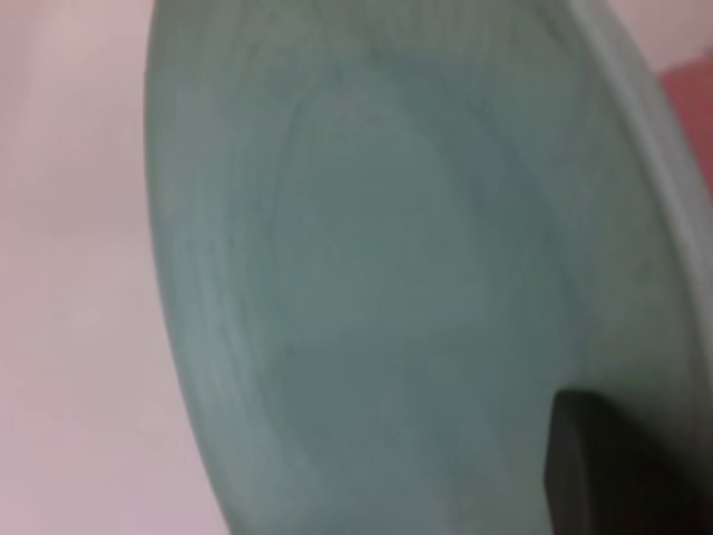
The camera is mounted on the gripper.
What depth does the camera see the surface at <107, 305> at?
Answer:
About 12.0 inches
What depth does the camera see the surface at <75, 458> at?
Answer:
About 11.5 inches
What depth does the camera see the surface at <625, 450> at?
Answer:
About 4.0 inches
